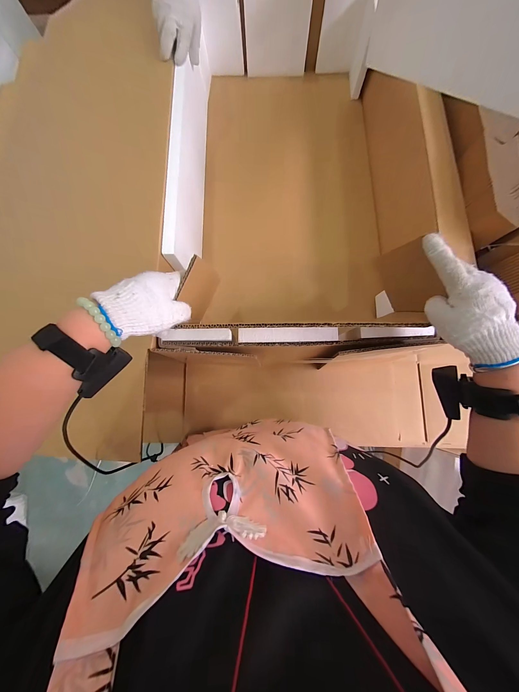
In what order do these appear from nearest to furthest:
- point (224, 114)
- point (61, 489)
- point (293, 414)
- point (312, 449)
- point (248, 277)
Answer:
1. point (312, 449)
2. point (293, 414)
3. point (248, 277)
4. point (224, 114)
5. point (61, 489)

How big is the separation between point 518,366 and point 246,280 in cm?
50.3

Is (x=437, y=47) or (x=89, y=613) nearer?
(x=89, y=613)

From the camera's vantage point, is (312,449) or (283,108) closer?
(312,449)

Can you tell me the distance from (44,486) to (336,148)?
1922 millimetres

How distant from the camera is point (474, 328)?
0.925 ft

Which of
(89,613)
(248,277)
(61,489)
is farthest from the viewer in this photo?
(61,489)

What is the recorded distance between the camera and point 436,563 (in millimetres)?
175

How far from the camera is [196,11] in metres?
0.52

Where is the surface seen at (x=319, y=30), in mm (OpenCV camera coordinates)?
(156, -829, 652)

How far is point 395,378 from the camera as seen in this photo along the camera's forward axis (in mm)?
562

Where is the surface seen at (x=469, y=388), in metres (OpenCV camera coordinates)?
(0.281, 0.057, 0.333)

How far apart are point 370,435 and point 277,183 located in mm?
694

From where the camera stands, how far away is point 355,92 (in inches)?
27.41

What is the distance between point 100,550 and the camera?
0.19 m

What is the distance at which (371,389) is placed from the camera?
0.56 meters

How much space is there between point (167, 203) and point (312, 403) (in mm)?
505

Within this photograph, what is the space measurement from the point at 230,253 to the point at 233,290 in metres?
0.11

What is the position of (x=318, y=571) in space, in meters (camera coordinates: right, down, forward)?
(0.041, 0.157, 0.173)

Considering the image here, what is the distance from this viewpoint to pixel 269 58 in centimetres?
70.2

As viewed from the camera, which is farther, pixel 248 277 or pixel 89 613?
pixel 248 277

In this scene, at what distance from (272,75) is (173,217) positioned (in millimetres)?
659

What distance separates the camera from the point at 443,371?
0.36m
